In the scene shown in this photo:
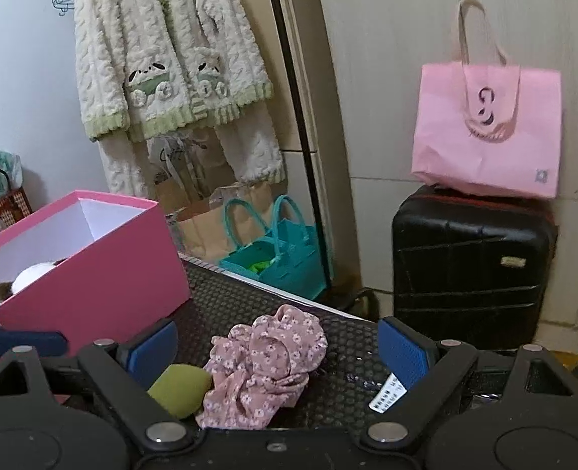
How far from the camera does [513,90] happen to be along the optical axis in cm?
60.6

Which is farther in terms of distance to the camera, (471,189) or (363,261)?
(363,261)

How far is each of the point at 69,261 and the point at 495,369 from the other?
29.0 centimetres

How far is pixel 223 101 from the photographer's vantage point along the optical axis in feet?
3.424

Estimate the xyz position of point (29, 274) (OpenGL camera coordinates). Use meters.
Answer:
(-0.246, -0.037, -0.294)

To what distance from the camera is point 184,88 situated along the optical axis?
0.929m

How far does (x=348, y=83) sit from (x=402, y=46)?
180 millimetres

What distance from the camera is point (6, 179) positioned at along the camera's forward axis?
1063 millimetres

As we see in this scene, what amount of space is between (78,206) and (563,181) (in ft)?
3.128

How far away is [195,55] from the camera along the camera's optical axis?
94.7 centimetres

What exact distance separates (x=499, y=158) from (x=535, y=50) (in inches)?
10.69

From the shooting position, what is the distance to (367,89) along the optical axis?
0.880 m

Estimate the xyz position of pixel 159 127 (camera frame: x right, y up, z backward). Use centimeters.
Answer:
(-33.8, 28.2, -91.5)

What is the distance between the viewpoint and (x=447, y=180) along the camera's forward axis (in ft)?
2.389

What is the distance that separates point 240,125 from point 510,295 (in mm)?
928

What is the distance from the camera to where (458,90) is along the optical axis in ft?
2.239

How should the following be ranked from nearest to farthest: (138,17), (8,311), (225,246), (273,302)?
(8,311) < (273,302) < (138,17) < (225,246)

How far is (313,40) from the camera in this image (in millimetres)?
1068

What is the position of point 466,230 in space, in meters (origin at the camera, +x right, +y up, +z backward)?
(0.348, 0.009, -0.677)

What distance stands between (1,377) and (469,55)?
2.932 ft

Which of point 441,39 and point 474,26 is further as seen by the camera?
point 441,39

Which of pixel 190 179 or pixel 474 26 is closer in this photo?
pixel 474 26

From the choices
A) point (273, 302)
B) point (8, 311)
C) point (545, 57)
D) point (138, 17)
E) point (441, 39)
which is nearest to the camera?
point (8, 311)
